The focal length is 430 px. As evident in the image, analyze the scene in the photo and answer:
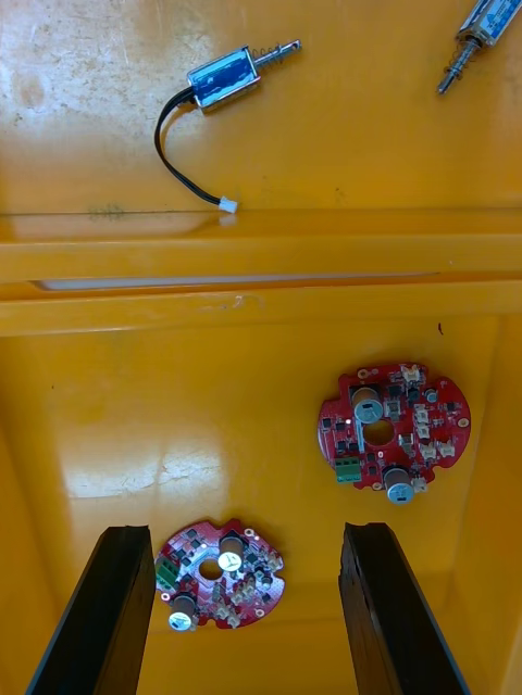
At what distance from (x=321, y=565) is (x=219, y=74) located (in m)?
0.319

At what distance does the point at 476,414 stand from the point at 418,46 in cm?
21.1

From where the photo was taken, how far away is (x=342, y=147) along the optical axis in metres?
0.212

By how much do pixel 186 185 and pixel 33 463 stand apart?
19.9 cm

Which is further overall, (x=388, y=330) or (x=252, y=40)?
(x=388, y=330)

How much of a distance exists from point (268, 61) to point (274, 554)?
29.4 centimetres

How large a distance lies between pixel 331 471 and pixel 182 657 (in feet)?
0.639

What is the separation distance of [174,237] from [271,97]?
0.093m

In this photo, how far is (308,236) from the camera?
0.163 m

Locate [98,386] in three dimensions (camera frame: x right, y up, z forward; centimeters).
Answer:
(-9.0, -2.9, 25.3)

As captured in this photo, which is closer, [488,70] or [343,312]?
[343,312]

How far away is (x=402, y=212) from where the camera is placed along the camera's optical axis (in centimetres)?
22.1

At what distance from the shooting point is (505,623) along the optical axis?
26.3 centimetres

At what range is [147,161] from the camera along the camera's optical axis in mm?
210

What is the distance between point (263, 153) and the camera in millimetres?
211

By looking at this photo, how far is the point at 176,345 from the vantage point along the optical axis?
0.805 ft

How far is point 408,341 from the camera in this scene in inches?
9.91

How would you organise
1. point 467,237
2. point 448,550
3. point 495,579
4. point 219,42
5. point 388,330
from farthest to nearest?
point 448,550
point 495,579
point 388,330
point 219,42
point 467,237

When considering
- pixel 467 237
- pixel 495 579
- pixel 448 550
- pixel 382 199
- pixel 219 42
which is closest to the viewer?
pixel 467 237

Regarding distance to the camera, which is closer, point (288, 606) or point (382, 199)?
point (382, 199)

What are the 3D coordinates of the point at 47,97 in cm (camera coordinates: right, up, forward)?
(-9.5, 11.2, 19.8)

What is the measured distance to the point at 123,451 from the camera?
10.66 inches

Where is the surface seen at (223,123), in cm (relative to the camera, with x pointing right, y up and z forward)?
(-1.3, 10.3, 20.5)
